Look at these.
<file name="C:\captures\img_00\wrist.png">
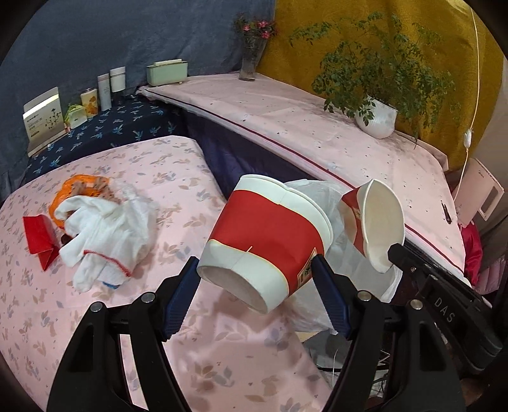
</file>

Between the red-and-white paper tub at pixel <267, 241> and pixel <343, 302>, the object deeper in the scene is the red-and-white paper tub at pixel <267, 241>.
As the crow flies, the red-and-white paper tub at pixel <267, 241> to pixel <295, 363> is fifteen centimetres.
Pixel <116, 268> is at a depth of sixteen centimetres.
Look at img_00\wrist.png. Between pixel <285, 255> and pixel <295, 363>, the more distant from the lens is pixel <295, 363>.
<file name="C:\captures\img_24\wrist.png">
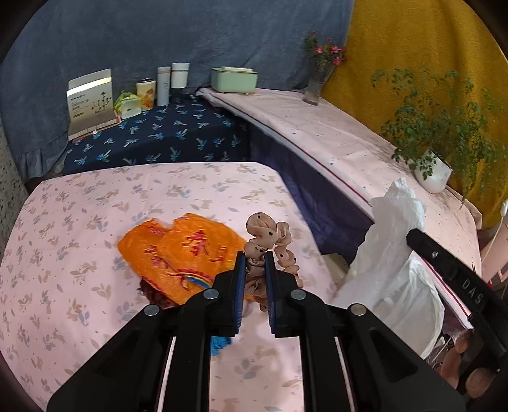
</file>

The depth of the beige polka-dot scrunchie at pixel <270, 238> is twelve centimetres.
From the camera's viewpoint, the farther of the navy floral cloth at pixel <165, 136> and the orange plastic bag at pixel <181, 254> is the navy floral cloth.
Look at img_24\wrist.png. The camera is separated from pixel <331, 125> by seventy-two centimetres.
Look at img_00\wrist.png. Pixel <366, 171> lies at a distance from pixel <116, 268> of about forty-seven centimetres.
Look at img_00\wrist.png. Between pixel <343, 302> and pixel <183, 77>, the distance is one hundred three centimetres.
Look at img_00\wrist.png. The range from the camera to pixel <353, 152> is forty-five centimetres.
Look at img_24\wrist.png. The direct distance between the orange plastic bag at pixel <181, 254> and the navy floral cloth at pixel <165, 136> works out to forty-nine centimetres.
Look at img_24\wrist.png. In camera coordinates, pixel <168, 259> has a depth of nineteen centimetres.
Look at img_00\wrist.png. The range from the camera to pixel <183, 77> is seventy-six centimetres.
